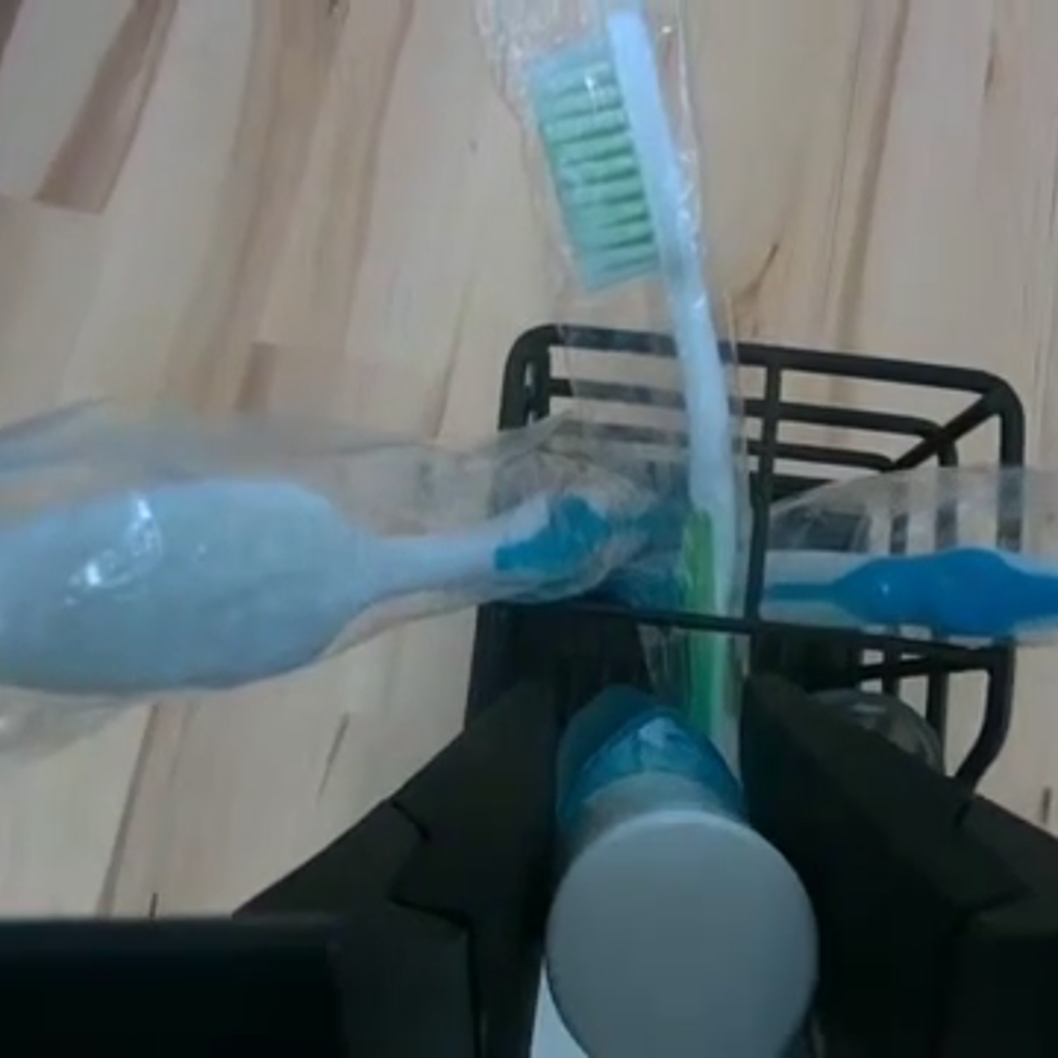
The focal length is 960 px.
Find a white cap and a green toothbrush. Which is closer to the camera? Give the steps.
White cap: at (683, 921), depth ≈ 7.3 cm
Green toothbrush: at (624, 192), depth ≈ 11.5 cm
Compare the depths: 7.3 < 11.5
Answer: white cap
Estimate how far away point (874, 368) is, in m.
0.134
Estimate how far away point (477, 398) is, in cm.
24.0
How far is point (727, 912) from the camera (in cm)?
7.3
